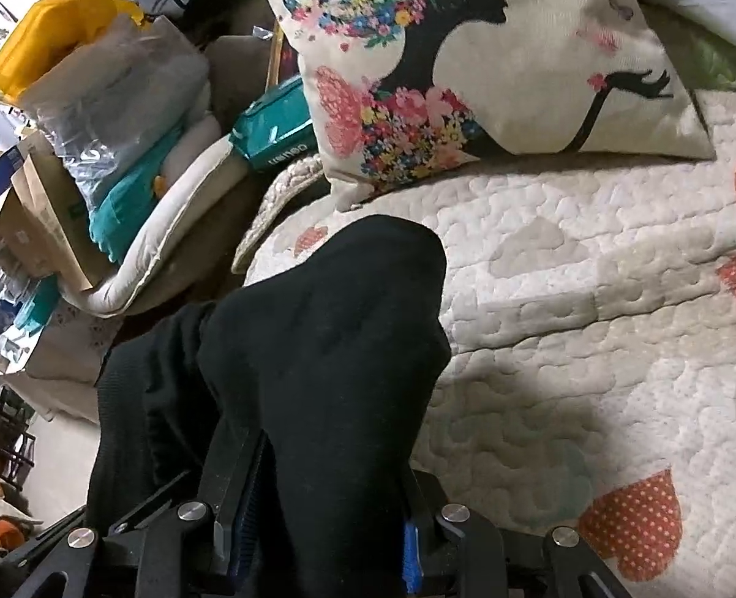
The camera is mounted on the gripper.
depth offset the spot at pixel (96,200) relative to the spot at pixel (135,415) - 372 millimetres
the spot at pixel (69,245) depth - 588 millimetres
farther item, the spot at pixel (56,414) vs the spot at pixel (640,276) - the spot at pixel (56,414)
